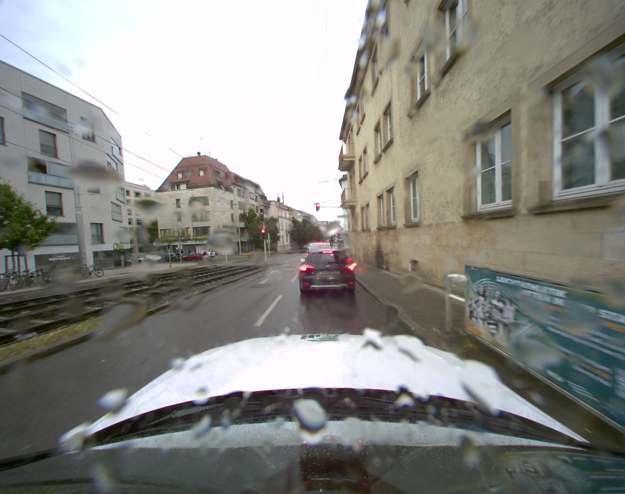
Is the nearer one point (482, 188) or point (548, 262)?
point (548, 262)

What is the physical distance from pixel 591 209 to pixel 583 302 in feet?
3.95

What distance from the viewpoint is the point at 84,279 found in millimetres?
17690

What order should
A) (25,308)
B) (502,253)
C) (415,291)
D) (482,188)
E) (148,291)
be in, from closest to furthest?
(502,253) < (482,188) < (415,291) < (25,308) < (148,291)

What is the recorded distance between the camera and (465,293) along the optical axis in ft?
10.3

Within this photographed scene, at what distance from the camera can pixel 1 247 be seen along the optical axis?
14.7 m

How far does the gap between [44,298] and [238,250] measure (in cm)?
4957

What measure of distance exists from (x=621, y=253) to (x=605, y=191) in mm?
845

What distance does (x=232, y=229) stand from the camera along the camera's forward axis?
5648cm

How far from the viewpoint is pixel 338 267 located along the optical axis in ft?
23.3

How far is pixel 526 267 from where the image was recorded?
3.95m

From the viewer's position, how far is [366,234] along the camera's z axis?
55.6 feet

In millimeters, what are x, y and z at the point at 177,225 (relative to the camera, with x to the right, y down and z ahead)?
(-30226, -4265, 50749)

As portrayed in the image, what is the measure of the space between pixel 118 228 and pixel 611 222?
133 ft

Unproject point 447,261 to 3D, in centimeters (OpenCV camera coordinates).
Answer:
(355, 43, 634)

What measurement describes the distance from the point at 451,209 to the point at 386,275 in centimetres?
480

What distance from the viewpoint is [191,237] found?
1980 inches

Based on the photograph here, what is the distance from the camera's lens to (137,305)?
7.36m

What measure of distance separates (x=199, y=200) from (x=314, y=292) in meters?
50.4

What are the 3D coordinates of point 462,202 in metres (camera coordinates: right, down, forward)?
(3.48, -1.01, 5.57)

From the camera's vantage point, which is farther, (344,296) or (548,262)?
(344,296)

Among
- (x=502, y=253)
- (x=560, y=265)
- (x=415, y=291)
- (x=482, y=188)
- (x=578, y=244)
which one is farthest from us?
(x=415, y=291)

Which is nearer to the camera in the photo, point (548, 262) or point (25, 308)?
point (548, 262)
